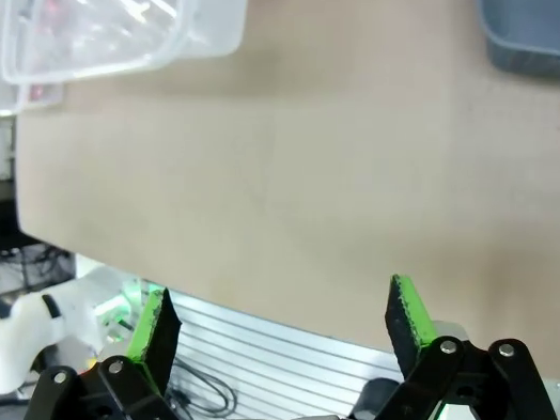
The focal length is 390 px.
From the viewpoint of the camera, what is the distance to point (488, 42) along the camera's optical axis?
0.326m

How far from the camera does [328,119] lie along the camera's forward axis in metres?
0.417

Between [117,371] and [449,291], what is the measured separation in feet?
1.195

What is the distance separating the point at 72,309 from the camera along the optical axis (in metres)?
0.675

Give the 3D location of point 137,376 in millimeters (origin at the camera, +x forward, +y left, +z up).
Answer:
(90, 37, -44)

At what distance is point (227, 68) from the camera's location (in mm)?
469

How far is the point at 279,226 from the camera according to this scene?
458mm

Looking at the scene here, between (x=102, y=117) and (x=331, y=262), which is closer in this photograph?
(x=331, y=262)

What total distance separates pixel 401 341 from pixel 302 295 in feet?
1.135

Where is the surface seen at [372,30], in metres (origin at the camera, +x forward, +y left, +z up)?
(0.382, -0.101, 0.194)

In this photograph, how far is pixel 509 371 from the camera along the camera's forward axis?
0.082 meters

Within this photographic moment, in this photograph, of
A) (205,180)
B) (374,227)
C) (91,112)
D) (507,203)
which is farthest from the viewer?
(91,112)

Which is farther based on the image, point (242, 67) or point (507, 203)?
point (242, 67)

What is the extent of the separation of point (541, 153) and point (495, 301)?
0.159 metres

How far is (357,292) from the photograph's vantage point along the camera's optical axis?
1.391 feet

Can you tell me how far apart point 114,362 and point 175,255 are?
454mm

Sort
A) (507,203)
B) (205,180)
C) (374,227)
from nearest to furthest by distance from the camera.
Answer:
(507,203) → (374,227) → (205,180)

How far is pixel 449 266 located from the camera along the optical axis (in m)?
0.376

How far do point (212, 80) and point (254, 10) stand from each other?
108 mm

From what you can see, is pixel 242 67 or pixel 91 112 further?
pixel 91 112

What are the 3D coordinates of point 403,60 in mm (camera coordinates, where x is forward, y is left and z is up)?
(372, -130, 156)

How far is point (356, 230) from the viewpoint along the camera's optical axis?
41.7 centimetres

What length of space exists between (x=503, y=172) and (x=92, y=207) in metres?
0.610
